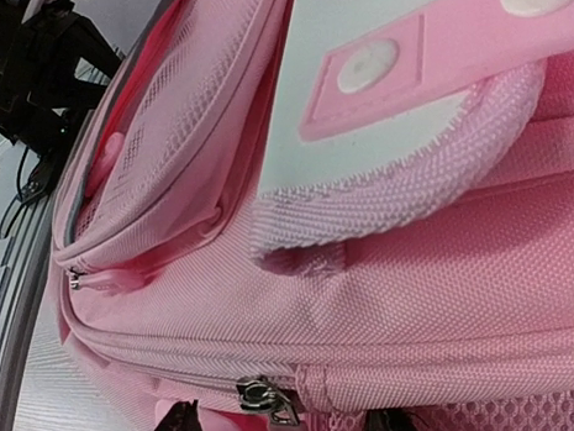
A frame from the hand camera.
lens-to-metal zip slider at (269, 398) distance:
89 mm
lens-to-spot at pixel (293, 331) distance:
92 mm
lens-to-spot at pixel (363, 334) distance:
83 mm
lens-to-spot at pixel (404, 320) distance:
79 mm
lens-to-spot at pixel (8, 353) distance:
353 mm
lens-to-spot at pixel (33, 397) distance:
306 mm
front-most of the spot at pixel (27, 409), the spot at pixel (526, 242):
The spot at pixel (526, 242)
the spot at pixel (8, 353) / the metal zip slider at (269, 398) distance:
397 mm
